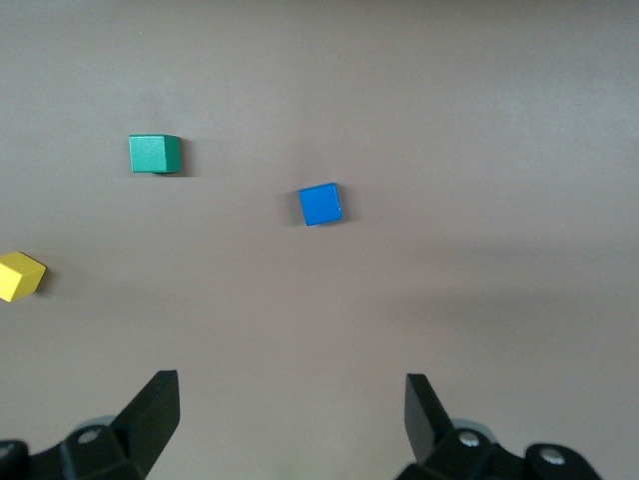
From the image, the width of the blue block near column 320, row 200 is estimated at 0.05 m.
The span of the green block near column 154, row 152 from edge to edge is 0.06 m.
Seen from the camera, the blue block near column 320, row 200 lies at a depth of 0.52 m.
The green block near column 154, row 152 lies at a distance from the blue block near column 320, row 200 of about 0.23 m.
